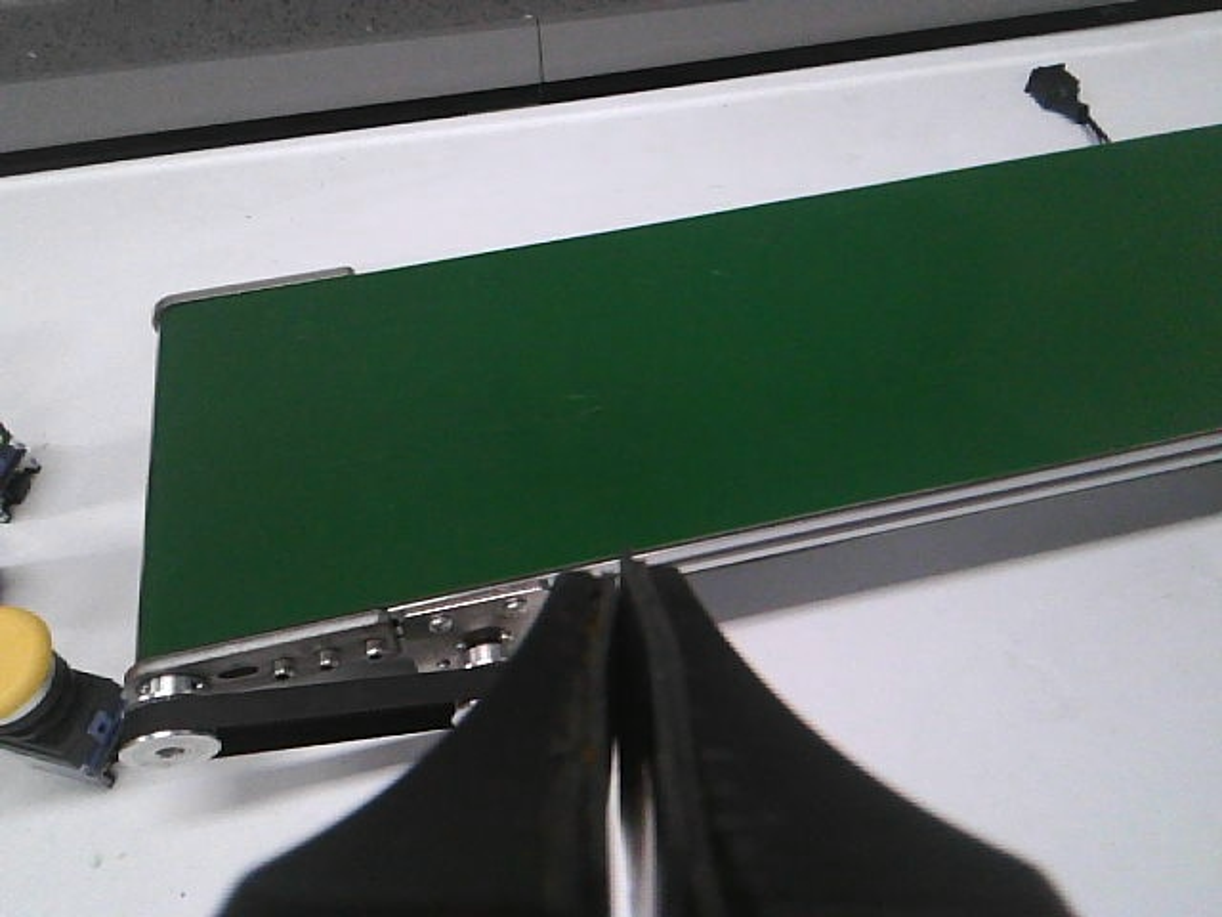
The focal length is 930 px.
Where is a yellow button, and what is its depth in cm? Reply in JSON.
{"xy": [23, 661], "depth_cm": 28.3}
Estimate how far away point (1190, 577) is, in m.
0.375
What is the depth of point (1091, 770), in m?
0.334
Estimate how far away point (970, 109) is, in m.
0.546
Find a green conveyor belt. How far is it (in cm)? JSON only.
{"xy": [631, 402], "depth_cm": 34.4}
